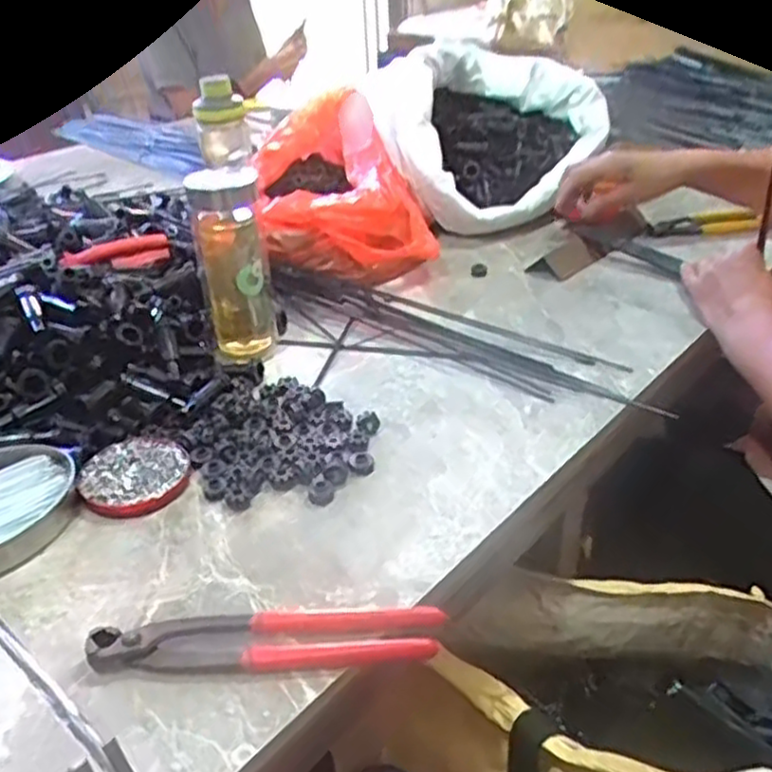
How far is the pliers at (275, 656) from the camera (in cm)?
44.1
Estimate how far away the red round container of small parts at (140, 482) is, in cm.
57.8
